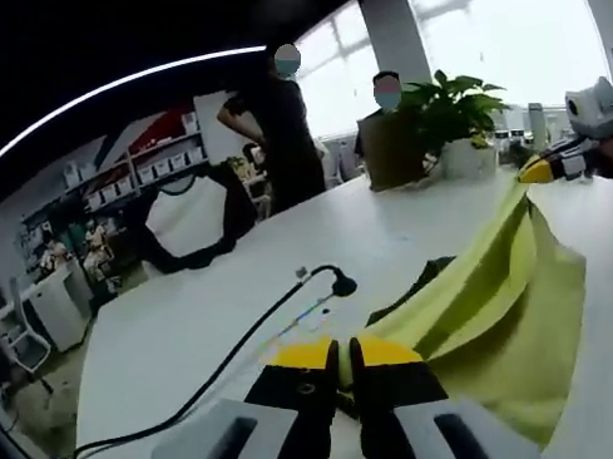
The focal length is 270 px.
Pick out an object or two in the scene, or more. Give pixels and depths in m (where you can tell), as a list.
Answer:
- white table (251,299): 0.459 m
- yellow-green garment (489,299)

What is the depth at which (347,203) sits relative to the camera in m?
0.83

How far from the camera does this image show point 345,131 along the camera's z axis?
11.440 feet

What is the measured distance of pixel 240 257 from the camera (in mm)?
674

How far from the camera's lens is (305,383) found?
0.243 feet

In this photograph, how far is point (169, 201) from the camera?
0.85 metres

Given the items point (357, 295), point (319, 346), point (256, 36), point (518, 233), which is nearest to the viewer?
point (319, 346)

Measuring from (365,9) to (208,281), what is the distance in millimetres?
3198

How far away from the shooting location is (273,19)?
2.70 m

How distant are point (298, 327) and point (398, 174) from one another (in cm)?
69.1

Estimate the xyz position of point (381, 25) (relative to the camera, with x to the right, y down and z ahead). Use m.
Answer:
(0.725, -2.225, 2.158)

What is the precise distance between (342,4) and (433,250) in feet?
11.27

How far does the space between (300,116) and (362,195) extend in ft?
3.08

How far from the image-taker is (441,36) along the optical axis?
1.75 metres

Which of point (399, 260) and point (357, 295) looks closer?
point (357, 295)

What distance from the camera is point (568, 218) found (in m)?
0.31

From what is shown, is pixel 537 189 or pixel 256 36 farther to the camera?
pixel 256 36

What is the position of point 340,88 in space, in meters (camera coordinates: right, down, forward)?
(0.406, -1.912, 3.202)
